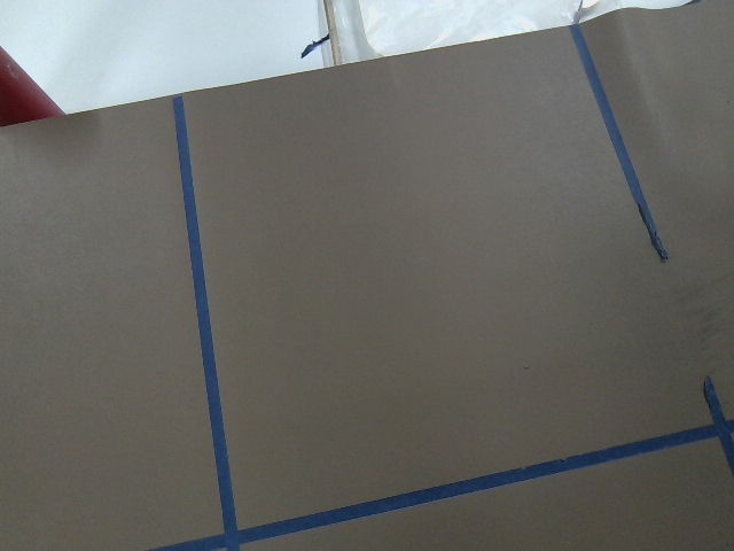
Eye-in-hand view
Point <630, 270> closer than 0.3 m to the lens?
No.
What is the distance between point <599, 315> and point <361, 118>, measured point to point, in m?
About 0.279 m.
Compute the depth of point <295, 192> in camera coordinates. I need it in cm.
About 48.9 cm.
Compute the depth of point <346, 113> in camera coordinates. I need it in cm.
About 51.1 cm.
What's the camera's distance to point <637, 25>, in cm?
About 53.7 cm.
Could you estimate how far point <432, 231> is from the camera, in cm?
About 47.8 cm.
